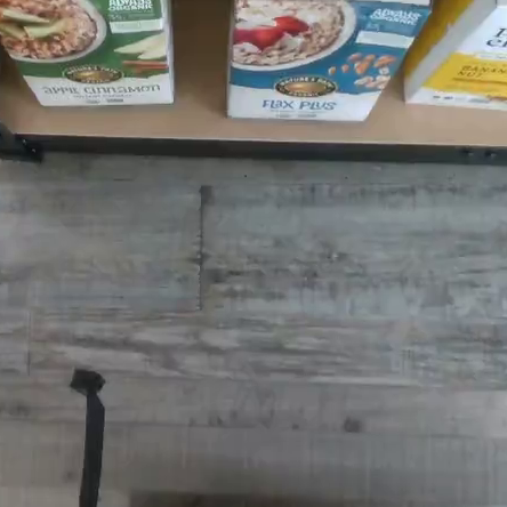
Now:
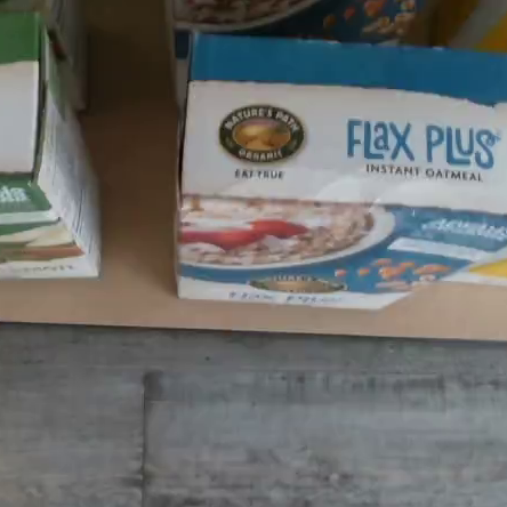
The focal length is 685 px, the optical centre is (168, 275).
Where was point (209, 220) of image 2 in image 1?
[252, 17]
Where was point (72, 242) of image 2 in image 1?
[165, 57]
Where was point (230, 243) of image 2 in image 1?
[263, 42]
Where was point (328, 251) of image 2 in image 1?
[321, 48]
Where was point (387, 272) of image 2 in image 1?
[359, 67]
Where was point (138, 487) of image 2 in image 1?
[198, 263]
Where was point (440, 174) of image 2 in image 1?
out of view
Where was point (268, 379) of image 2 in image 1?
[289, 190]
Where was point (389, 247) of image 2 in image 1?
[357, 40]
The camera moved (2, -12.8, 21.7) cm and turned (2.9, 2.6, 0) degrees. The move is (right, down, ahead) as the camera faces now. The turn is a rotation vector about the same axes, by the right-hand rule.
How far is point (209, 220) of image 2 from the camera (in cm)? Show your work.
Match in image 1: (252, 17)
Lens distortion: small
Corrected for the turn = (252, 17) rotated by (-2.9, -2.6, 0) degrees = (219, 57)
Shift in y = 57 - 220 = -163 px
Pixels from centre = 57 - 275 = -218 px
Depth = (focal length * move down - pixels from centre * move ahead) / shift = (685 * (-12.8) - (-218) * 21.7) / (-163) = (-8768 - (-4730.6)) / (-163) = -4037.4 / (-163) = 24.8 cm
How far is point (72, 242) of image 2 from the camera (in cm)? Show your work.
Match in image 1: (165, 57)
Lens distortion: small
Corrected for the turn = (165, 57) rotated by (-2.9, -2.6, 0) degrees = (134, 94)
Shift in y = 94 - 242 = -148 px
Pixels from centre = 94 - 275 = -181 px
Depth = (focal length * move down - pixels from centre * move ahead) / shift = (685 * (-12.8) - (-181) * 21.7) / (-148) = (-8768 - (-3927.7)) / (-148) = -4840.3 / (-148) = 32.7 cm
